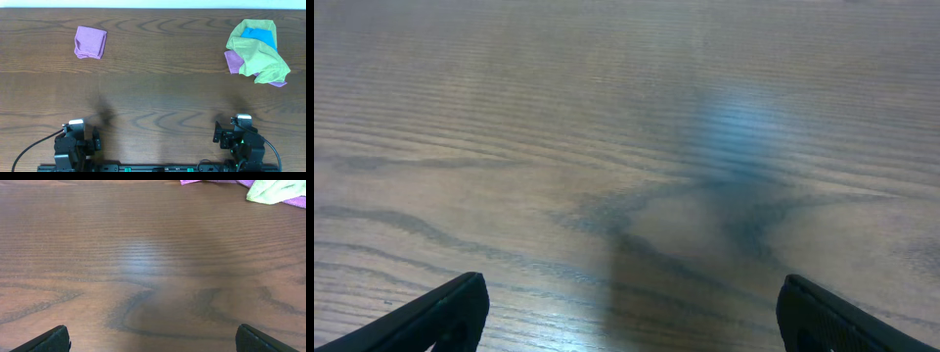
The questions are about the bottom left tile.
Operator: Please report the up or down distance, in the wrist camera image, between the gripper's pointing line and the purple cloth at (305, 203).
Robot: up 63mm
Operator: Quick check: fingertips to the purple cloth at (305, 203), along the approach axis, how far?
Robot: 204mm
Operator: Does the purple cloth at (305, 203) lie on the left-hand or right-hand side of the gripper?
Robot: right
